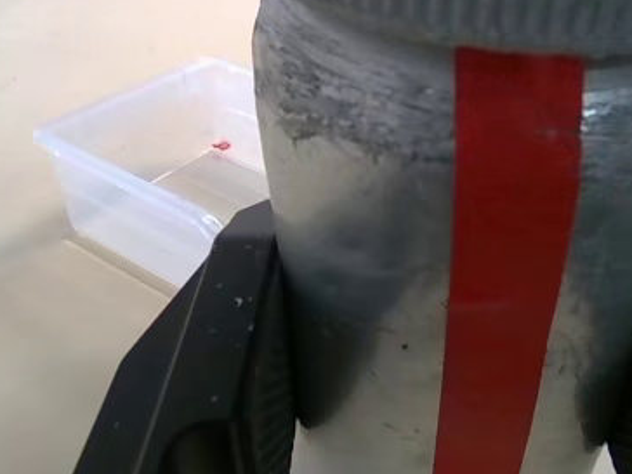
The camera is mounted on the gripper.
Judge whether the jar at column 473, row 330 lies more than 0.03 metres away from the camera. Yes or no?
Yes
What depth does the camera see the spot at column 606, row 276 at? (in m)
0.060 metres
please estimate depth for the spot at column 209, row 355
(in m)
0.066 metres
